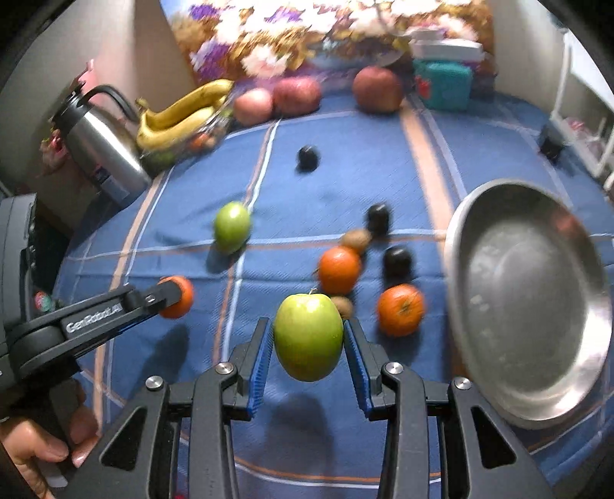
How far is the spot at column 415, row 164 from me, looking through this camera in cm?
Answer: 22.8 cm
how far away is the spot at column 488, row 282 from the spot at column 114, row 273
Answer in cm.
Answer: 47.3 cm
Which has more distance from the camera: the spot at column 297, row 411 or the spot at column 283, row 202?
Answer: The spot at column 283, row 202
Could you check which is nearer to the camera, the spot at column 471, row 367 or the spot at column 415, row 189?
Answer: The spot at column 471, row 367
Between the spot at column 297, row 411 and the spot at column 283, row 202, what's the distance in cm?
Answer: 20.1 cm
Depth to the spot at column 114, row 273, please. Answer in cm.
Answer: 27.9 cm
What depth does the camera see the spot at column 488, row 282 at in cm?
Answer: 15.7 cm
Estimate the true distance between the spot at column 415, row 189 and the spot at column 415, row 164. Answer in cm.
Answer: 4.1 cm
